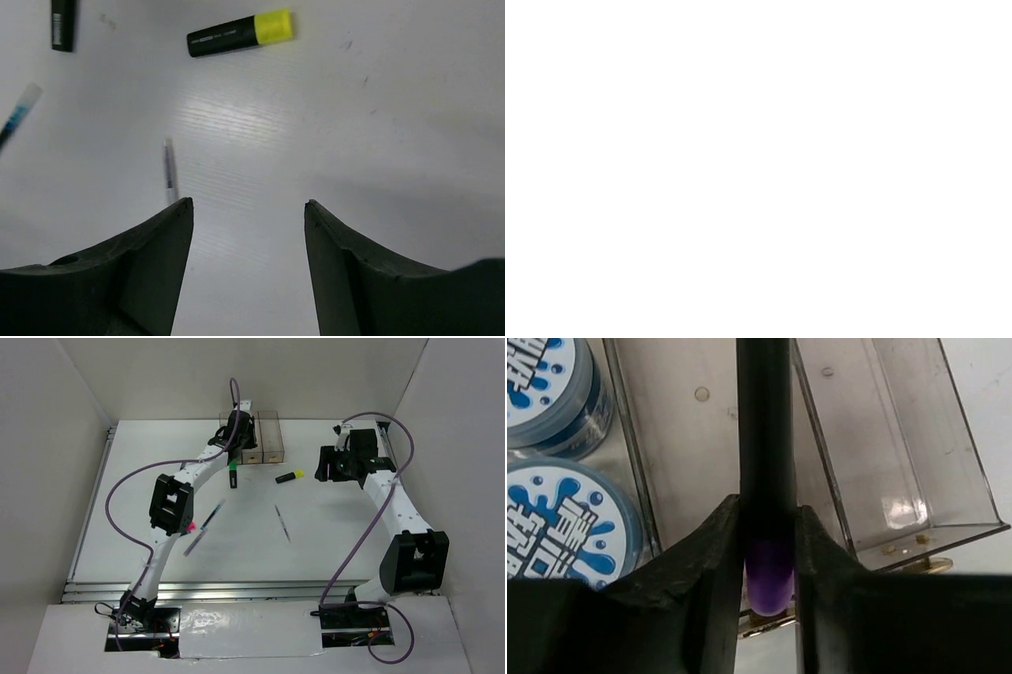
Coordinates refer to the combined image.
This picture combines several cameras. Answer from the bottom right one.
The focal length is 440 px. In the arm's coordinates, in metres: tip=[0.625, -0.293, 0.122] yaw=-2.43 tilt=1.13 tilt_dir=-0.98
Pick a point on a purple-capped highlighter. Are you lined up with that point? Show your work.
Purple-capped highlighter: at (764, 381)
Going straight down, the gripper lands at: (769, 510)
Error right in the picture ≈ -0.009 m
Error up in the picture ≈ 0.031 m
Picture right, in the arm's axes = (cos(yaw), sin(yaw)) = (cos(-2.43), sin(-2.43)) = (-0.757, -0.653)
Picture up, in the arm's axes = (-sin(yaw), cos(yaw)) = (0.653, -0.757)
Move = error right × picture right + error up × picture up = -0.009 × (-0.757, -0.653) + 0.031 × (0.653, -0.757) = (0.027, -0.018) m
Target = tip + move = (0.625, -0.293) + (0.027, -0.018) = (0.652, -0.311) m
Length of the move = √(0.027² + (-0.018)²) = 0.032 m
Lined up (within 0.02 m)? 0.032 ≥ 0.02, so no
